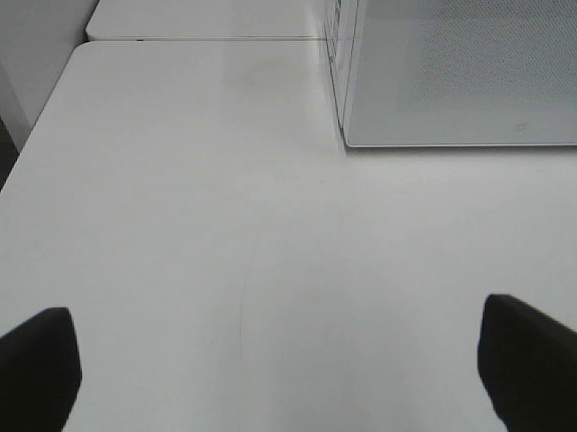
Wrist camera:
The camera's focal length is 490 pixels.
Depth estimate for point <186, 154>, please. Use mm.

Estimated at 540 mm.

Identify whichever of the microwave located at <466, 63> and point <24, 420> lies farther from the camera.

the microwave located at <466, 63>

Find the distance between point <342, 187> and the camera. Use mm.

Around 509 mm.

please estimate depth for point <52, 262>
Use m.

Somewhere near 0.444 m.

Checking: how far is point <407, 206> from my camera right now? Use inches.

It's 19.4 in away.

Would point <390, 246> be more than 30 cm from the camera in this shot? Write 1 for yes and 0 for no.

1

